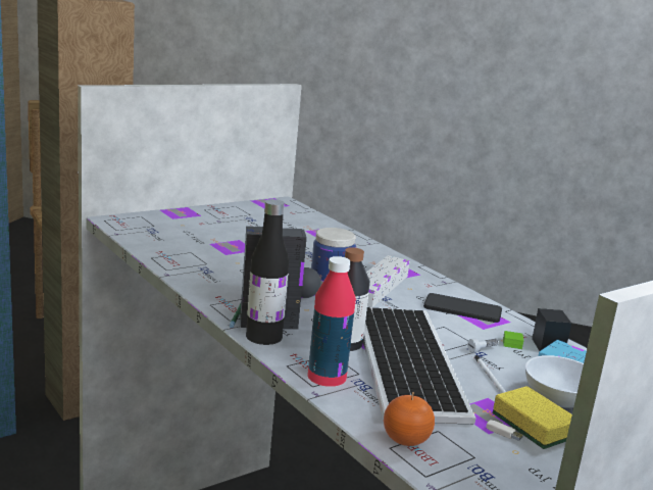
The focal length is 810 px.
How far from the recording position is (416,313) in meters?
1.434

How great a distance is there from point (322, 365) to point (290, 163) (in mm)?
985

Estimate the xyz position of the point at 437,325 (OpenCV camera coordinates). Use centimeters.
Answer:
(19.7, 14.3, 143.8)

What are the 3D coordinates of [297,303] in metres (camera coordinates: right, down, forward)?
(-0.048, 0.098, 1.350)

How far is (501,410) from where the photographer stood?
3.767 ft

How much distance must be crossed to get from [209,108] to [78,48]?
522 millimetres

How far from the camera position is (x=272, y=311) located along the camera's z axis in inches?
50.57

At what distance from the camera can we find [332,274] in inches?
45.55

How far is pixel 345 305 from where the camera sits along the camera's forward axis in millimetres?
1155

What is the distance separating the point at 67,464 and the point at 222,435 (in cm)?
46.6

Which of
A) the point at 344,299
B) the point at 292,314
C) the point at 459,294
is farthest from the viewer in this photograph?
the point at 459,294

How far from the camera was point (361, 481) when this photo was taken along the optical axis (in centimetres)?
237.6

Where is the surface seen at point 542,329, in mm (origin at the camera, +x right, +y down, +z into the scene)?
(366, 143, 1370)

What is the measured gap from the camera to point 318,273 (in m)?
1.504

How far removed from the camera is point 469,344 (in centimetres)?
135.3

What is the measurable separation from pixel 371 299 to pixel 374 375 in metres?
0.281

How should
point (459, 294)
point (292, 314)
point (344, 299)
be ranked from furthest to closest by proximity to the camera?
point (459, 294) > point (292, 314) > point (344, 299)

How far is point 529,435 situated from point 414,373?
19.7 centimetres

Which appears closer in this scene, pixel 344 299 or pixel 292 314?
pixel 344 299

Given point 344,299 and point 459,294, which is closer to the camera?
point 344,299

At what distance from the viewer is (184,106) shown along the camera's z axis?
185.8cm

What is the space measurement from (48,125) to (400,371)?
1.487 meters
